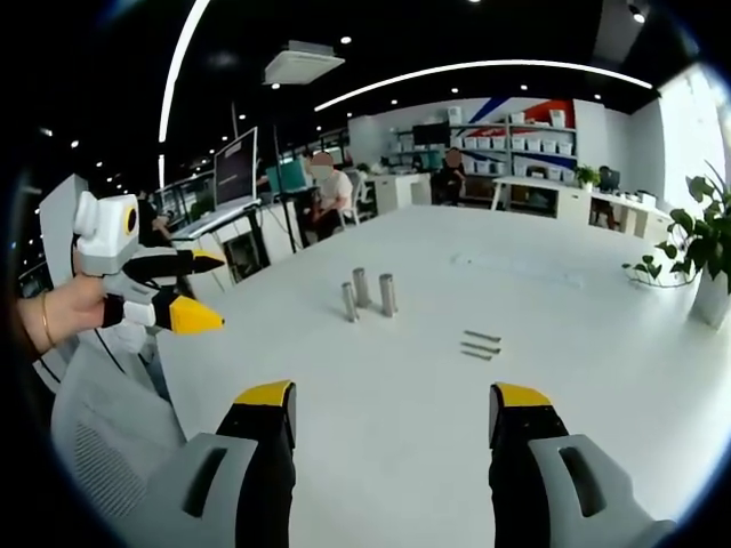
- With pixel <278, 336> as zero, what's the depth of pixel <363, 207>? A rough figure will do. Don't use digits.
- three thousand four hundred fifty-four millimetres
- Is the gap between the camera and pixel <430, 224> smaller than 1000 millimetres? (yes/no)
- yes
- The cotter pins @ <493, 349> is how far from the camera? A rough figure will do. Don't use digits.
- two hundred seventy-eight millimetres
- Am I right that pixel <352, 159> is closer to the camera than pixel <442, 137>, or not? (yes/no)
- no
